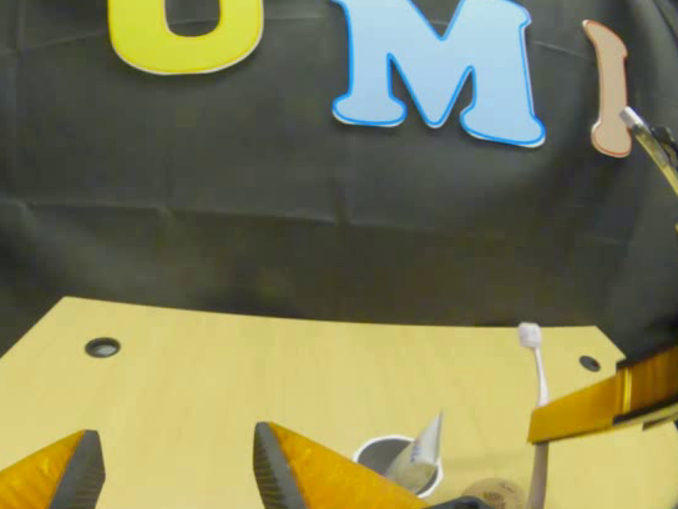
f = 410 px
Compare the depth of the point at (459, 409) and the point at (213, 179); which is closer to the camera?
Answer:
the point at (459, 409)
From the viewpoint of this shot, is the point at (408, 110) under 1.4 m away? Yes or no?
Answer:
yes
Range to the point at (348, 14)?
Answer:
0.645 m
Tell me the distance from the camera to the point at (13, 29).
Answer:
0.530 m
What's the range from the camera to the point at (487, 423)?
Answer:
0.522 m
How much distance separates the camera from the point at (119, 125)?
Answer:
0.653 m
